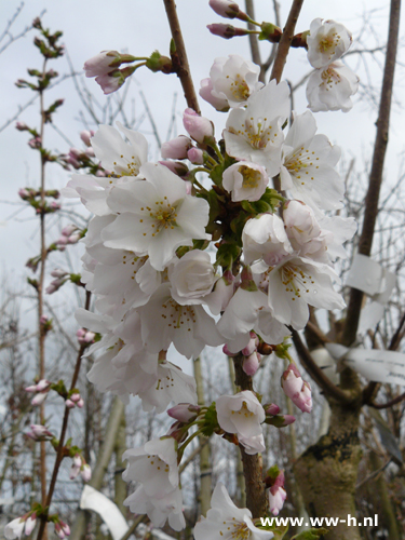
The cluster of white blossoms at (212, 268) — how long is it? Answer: I'd guess 18.0 cm.
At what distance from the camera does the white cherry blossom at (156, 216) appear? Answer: About 19.6 cm from the camera.
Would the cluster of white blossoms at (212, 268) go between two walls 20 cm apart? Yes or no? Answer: Yes
